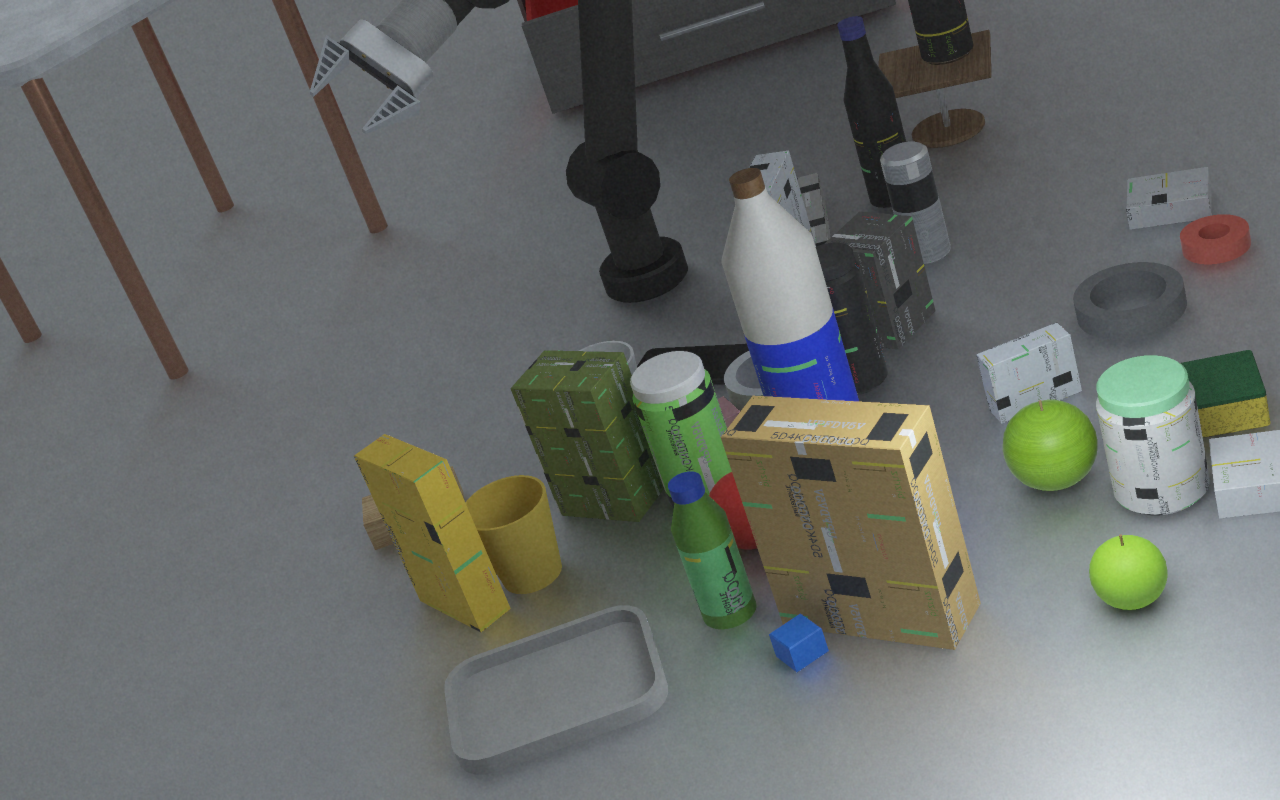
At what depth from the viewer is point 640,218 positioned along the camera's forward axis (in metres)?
2.18

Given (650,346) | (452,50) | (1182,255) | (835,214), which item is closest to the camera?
(1182,255)

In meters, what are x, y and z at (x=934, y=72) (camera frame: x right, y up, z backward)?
(0.365, 0.406, -2.272)

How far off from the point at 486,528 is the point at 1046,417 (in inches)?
21.52

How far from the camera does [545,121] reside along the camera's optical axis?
9.162 ft

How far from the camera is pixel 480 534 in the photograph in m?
1.73

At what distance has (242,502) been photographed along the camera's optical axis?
208.6 centimetres

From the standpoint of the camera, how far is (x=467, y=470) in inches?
78.62

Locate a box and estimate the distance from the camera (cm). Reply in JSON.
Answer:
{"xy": [890, 273], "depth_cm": 190.9}

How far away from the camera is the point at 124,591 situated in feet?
6.56

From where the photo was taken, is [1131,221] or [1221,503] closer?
[1221,503]

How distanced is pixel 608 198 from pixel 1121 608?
87.1 cm

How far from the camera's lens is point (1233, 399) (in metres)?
1.63

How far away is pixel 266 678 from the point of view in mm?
1781

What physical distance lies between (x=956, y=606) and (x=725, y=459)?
1.088 ft

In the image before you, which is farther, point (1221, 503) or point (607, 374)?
point (607, 374)

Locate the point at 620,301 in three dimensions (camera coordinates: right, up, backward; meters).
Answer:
(-0.024, 0.119, -2.217)

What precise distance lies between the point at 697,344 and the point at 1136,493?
0.64m
